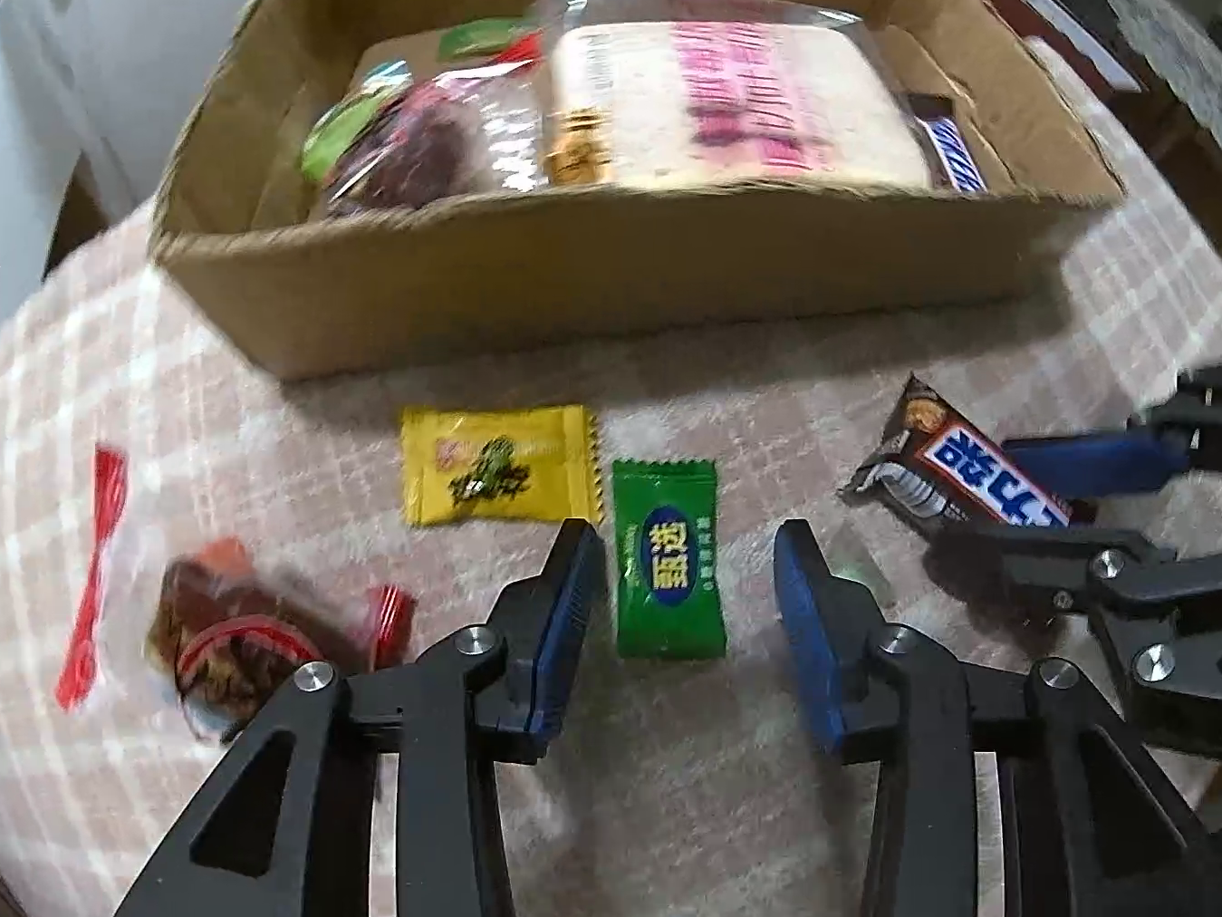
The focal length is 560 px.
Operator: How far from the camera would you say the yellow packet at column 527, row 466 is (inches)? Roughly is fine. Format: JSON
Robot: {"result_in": 5}
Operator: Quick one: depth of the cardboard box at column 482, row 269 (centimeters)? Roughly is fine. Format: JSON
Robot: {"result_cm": 10}
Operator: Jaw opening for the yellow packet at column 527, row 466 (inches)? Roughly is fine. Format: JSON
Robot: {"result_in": 1}
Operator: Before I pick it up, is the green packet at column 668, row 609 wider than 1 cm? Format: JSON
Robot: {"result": true}
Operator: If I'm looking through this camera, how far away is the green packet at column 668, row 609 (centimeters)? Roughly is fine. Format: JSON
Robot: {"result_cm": 12}
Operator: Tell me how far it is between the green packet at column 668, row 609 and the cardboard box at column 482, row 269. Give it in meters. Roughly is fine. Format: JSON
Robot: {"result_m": 0.08}
